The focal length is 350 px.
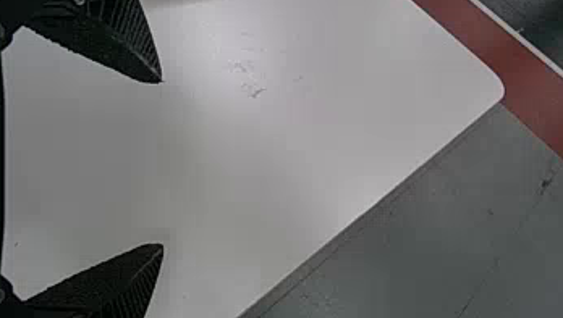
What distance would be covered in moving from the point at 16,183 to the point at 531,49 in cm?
307.7

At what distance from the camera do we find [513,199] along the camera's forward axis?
1.53m

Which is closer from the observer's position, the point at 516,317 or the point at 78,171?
the point at 78,171

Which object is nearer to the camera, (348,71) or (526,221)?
(348,71)

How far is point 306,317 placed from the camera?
1021mm

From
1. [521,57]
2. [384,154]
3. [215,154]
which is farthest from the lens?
[521,57]

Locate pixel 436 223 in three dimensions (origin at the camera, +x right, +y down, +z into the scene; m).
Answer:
(0.600, 0.252, 1.331)

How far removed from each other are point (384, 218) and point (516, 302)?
575mm

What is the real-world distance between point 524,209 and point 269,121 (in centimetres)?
166.1

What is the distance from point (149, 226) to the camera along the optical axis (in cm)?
22.6

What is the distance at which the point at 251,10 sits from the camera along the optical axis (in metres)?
0.38

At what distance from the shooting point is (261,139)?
28.9 cm

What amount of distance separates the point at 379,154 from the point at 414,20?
0.26 metres

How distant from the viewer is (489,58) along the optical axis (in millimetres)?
2184

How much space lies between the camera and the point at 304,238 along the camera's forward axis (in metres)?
0.25

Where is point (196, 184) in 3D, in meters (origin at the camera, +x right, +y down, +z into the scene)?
(-0.060, 0.018, 0.251)

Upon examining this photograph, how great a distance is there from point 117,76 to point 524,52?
9.440ft

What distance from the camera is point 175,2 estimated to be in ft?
1.16

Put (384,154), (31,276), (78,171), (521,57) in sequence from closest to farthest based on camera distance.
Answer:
(31,276)
(78,171)
(384,154)
(521,57)

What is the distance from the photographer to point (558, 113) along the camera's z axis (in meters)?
2.06

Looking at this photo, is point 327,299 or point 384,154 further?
point 327,299

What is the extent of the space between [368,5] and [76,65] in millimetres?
350

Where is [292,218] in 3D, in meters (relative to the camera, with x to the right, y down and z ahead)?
(0.008, 0.044, 0.257)
